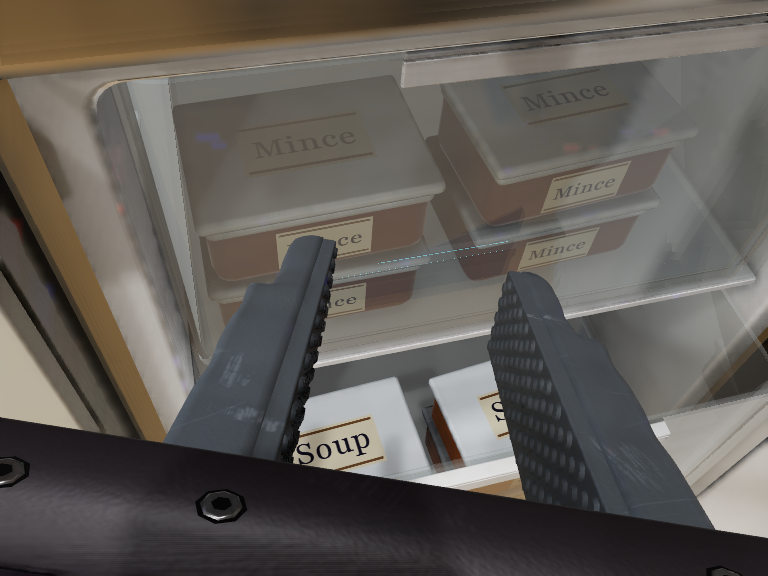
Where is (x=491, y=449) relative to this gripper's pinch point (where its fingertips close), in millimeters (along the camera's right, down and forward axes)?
(85, 137, 420)

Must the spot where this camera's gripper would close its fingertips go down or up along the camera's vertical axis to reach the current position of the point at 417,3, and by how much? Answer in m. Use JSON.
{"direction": "up", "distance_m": 0.079}

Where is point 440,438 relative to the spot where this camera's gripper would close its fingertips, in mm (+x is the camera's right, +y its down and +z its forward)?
(47, 144, 495)

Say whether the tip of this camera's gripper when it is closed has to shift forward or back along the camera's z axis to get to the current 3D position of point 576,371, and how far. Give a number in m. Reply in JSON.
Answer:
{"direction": "back", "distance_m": 0.055}

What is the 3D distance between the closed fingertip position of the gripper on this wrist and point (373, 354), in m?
0.327

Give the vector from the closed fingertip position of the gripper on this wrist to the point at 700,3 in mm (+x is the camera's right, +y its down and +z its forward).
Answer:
(90, -90, 31)

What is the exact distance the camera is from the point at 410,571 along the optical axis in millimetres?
63

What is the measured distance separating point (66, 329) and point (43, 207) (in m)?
0.090

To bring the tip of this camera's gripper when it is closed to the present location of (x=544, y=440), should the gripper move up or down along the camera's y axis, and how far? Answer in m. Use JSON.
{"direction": "down", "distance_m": 0.025}

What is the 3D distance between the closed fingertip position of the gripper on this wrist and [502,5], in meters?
0.086

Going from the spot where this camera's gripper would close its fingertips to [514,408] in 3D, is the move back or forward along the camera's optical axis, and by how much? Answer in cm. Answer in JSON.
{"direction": "back", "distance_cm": 3.4}

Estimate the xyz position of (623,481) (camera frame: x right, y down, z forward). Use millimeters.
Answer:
(34, 28, 101)

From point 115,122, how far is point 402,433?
0.380 meters

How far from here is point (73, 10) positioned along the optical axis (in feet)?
0.548

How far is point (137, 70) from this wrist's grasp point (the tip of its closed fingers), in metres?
0.145

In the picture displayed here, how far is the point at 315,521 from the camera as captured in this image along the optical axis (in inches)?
2.65

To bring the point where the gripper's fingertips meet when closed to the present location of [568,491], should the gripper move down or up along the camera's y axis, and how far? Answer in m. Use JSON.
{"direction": "down", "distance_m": 0.029}

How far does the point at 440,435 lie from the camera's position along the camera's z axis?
0.667 meters

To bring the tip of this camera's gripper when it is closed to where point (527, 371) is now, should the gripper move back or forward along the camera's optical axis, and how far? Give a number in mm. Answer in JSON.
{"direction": "back", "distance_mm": 39}
